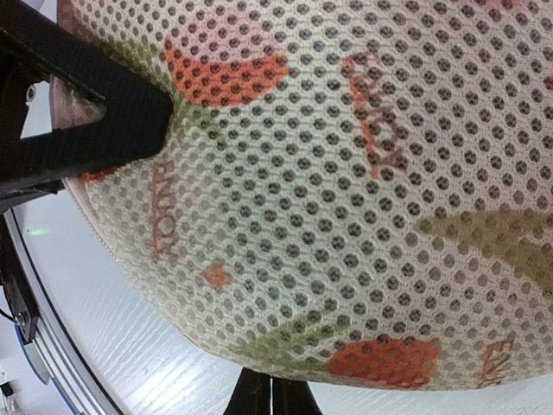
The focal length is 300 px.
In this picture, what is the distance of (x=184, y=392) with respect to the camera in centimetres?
14.7

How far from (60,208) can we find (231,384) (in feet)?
0.578

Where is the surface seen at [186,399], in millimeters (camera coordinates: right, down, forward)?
(-50, 114, 147)

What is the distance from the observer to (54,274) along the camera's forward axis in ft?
0.672

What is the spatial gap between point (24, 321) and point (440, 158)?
1.144 ft

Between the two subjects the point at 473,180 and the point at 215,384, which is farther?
the point at 215,384

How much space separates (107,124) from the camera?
0.192 ft

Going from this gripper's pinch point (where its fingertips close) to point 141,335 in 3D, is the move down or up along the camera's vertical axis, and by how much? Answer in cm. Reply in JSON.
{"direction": "down", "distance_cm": 2.5}

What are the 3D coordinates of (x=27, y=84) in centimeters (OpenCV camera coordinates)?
(-8.3, -4.2, 7.1)

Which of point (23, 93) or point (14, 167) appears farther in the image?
point (23, 93)

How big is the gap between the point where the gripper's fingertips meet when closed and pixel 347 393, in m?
0.044

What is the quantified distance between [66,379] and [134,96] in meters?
0.289

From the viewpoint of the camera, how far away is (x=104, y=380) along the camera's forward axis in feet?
0.617

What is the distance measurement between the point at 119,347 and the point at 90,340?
4.4 centimetres

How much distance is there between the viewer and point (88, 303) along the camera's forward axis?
18.1cm

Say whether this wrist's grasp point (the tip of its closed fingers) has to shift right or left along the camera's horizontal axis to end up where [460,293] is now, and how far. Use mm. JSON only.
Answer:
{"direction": "right", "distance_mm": 43}

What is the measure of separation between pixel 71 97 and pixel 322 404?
0.146 metres

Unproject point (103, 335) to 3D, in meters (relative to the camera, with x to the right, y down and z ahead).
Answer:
(-0.121, 0.092, 0.177)

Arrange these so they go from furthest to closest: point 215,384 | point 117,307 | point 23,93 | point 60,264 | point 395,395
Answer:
point 60,264
point 117,307
point 215,384
point 395,395
point 23,93

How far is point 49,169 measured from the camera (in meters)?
0.053

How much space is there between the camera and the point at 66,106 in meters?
0.060

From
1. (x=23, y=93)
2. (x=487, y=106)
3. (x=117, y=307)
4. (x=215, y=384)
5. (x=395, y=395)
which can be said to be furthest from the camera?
(x=117, y=307)

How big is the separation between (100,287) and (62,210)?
0.069 m

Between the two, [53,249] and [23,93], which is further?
[53,249]

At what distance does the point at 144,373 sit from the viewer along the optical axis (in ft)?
0.529

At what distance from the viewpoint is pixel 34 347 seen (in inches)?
9.69

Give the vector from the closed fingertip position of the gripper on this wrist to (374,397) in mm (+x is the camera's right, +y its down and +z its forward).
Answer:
(43, 27, 7)
